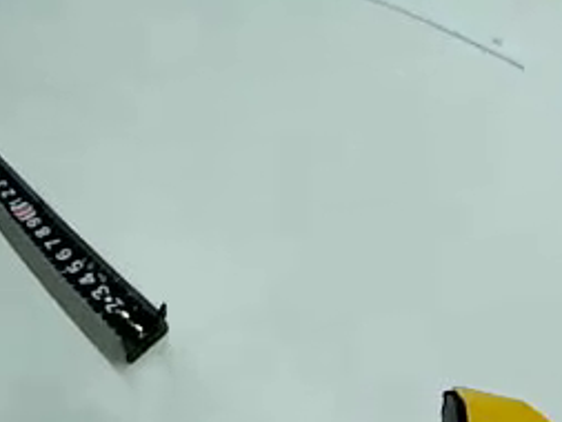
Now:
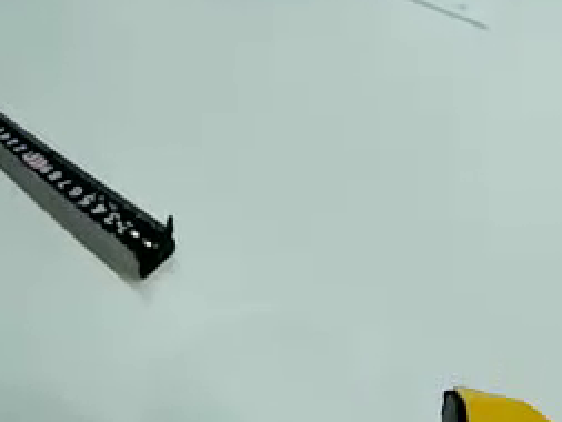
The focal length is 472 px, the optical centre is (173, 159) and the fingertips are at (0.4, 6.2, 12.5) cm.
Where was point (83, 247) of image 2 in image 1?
[68, 318]
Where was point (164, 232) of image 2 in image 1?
[156, 315]
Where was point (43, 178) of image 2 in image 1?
[29, 234]
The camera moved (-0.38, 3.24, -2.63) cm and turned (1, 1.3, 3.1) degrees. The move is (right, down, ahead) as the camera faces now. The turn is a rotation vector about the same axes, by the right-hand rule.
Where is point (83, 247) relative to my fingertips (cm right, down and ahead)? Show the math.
Same point in image 1: (68, 318)
Lens distortion: small
Corrected for the turn = (68, 318) rotated by (-1, -1.3, -3.1) degrees = (65, 334)
Parallax in y = 334 - 247 = 87 px
Pixels from centre = 334 - 159 = 175 px
Depth = (focal length * move down - pixels from centre * move ahead) / parallax = (472 * 3.24 - 175 * (-2.63)) / 87 = (1529.28 - (-460.25)) / 87 = 1989.53 / 87 = 22.9 cm
Right of the camera: about -4.5 cm
Down from the camera: about 4.4 cm
Offset = (right, down, depth) - fingertips = (-4.5, 4.4, 22.9) - (0.4, 6.2, 12.5) = (-4.9, -1.8, 10.4) cm
Would the fingertips close on that exact spot? no
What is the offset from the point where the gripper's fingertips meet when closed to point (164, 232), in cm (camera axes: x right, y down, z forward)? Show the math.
Same point in image 1: (156, 315)
Lens distortion: small
Corrected for the turn = (156, 315) rotated by (-1, -1.3, -3.1) degrees = (154, 325)
Parallax in y = 325 - 232 = 93 px
Pixels from centre = 325 - 159 = 166 px
Depth = (focal length * move down - pixels from centre * move ahead) / parallax = (472 * 3.24 - 166 * (-2.63)) / 93 = (1529.28 - (-436.58)) / 93 = 1965.86 / 93 = 21.1 cm
Right of the camera = (x - centre x) * depth / focal length = (164 - 173) * 21.1 / 472 = -0.4 cm
Down from the camera = (y - centre y) * depth / focal length = (232 - 159) * 21.1 / 472 = 3.3 cm
Offset = (right, down, depth) - fingertips = (-0.4, 3.3, 21.1) - (0.4, 6.2, 12.5) = (-0.8, -2.9, 8.6) cm
Would the fingertips close on that exact spot? no
